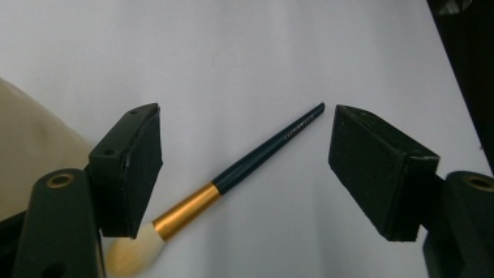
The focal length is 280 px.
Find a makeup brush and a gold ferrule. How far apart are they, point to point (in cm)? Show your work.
Makeup brush: at (132, 253), depth ≈ 16.8 cm
Gold ferrule: at (176, 218), depth ≈ 18.0 cm
Difference in the image plane ≈ 3.0 cm
Depth difference = 18.0 − 16.8 = 1.2 cm
Total distance = √(difference in the image plane² + depth difference²) = √(3.0² + 1.2²) = 3.2 cm
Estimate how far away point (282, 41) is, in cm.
24.0
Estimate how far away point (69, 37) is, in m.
0.235
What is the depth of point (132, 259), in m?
0.167
